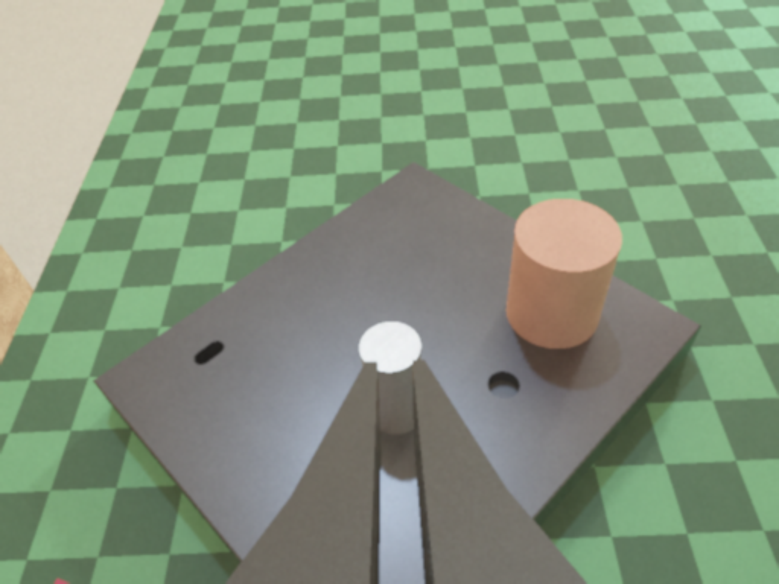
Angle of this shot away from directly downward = 41°
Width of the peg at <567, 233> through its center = 1.2 inches
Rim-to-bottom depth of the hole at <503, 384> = 0.2 inches
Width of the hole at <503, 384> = 0.4 inches
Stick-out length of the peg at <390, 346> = 1.4 inches
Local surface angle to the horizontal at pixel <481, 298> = 0°
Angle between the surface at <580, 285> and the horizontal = 90°
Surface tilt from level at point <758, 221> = 0°
